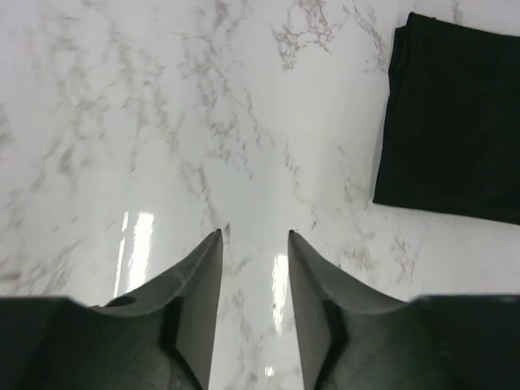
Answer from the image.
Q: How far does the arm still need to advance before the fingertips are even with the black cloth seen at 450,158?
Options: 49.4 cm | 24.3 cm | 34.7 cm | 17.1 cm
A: 17.1 cm
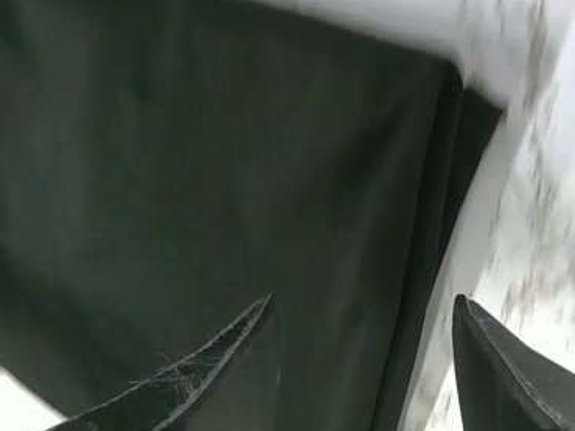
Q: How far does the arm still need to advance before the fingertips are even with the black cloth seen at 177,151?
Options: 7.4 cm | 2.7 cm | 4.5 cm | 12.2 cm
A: 7.4 cm
